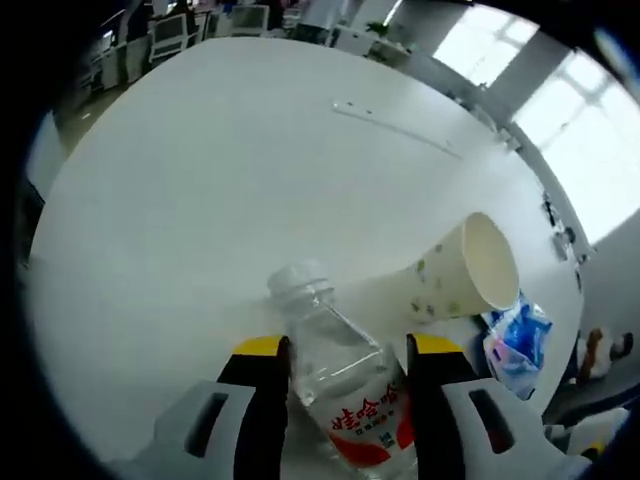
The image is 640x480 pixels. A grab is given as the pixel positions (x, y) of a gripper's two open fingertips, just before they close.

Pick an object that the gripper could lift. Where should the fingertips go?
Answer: [[436, 221], [479, 331]]

